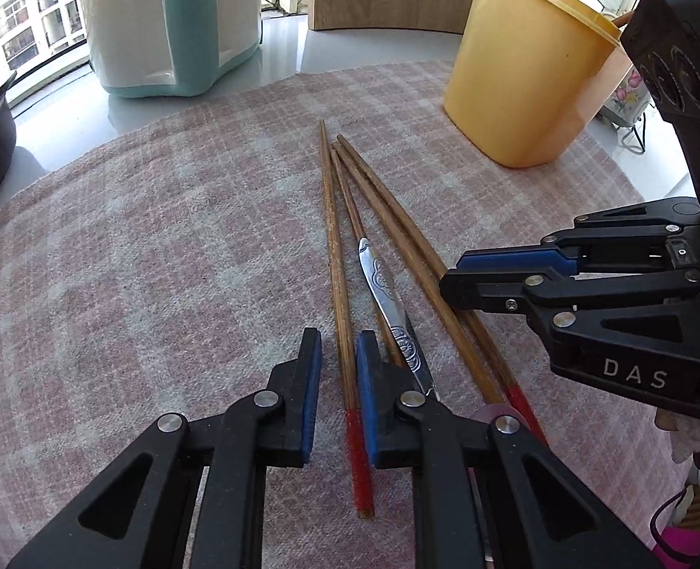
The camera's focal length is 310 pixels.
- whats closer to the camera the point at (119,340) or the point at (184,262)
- the point at (119,340)
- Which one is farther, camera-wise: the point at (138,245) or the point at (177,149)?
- the point at (177,149)
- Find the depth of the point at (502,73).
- about 150 millimetres
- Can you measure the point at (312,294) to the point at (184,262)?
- about 63 millimetres
